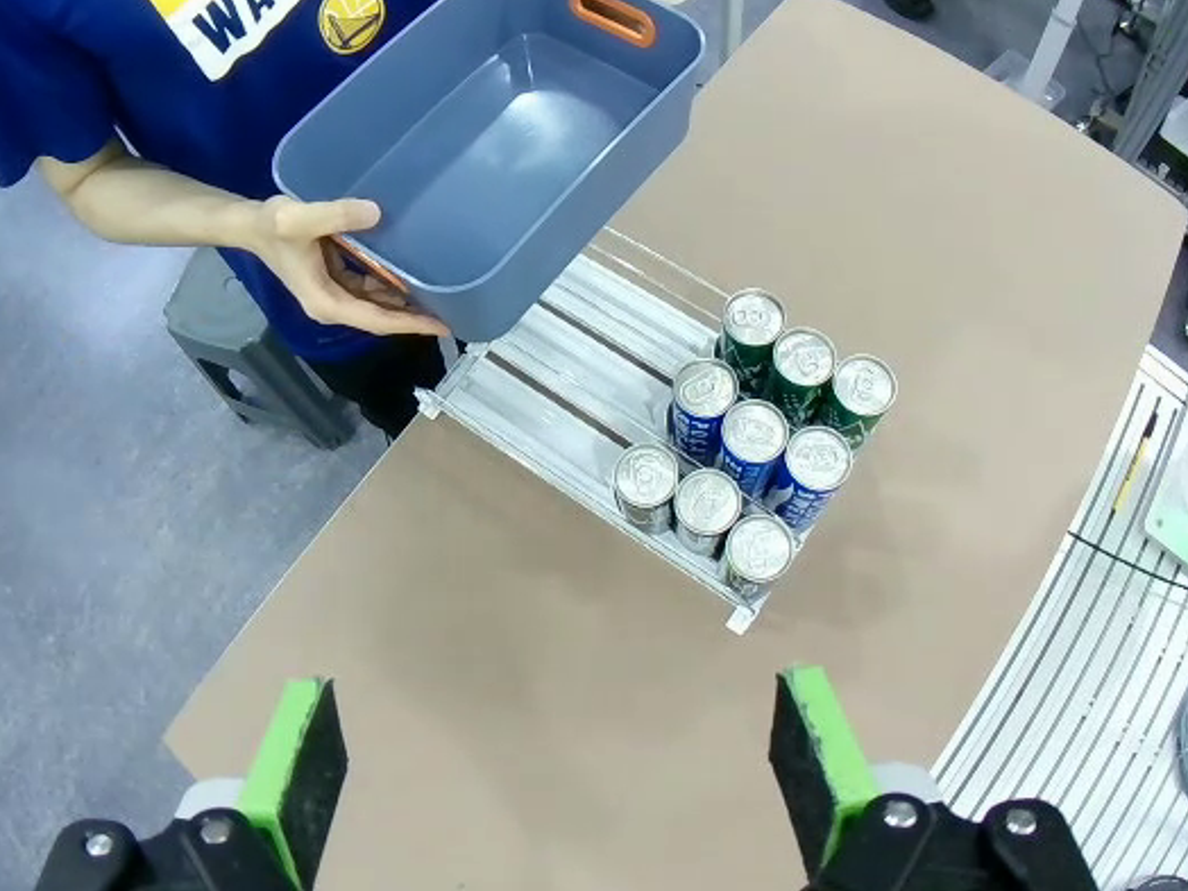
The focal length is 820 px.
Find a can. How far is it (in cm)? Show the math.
Pixel: (753, 440)
Edges: (738, 484), (764, 402)
Span in the image = sqrt((764 - 738)^2 + (484 - 402)^2) = 86 px
Real span: about 6.9 cm
Distance = focal length * real span / span in the image = 820 * 6.9 / 86 = 65.8 cm
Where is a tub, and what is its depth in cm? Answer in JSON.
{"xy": [490, 139], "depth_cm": 62.3}
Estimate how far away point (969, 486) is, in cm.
71.4
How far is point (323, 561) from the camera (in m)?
0.771
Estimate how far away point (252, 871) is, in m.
0.086
